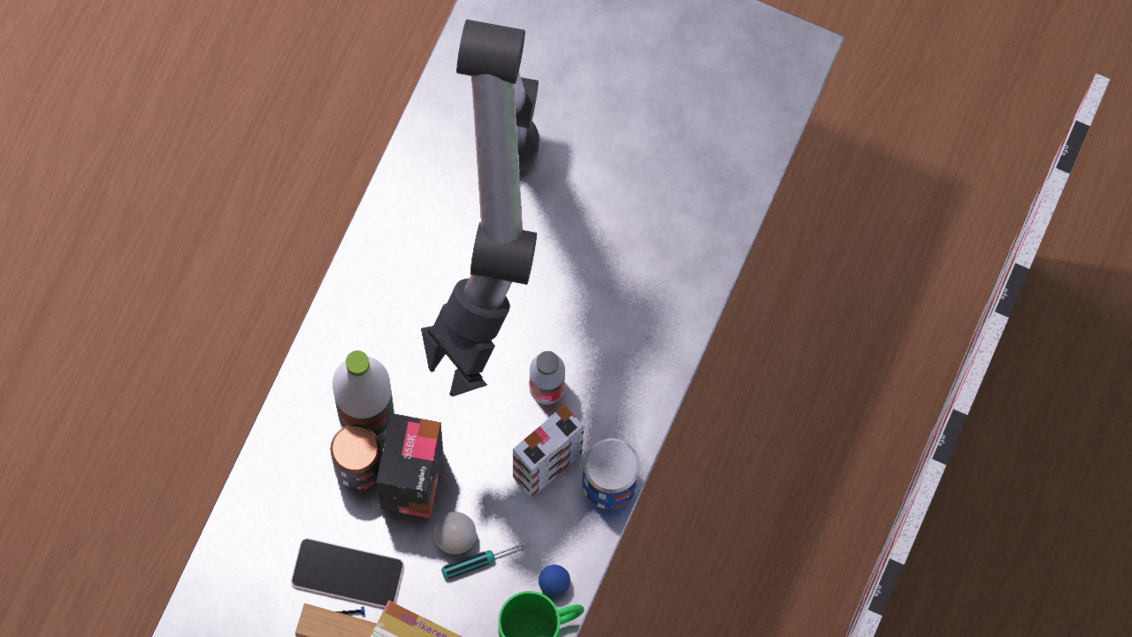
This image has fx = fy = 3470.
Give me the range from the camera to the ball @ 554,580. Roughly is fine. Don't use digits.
four hundred fifty-nine centimetres

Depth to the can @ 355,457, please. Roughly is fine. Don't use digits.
four hundred fifty-five centimetres

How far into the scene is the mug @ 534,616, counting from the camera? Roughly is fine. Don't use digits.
four hundred sixty-two centimetres

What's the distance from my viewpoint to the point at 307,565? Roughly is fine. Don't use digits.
four hundred sixty-three centimetres

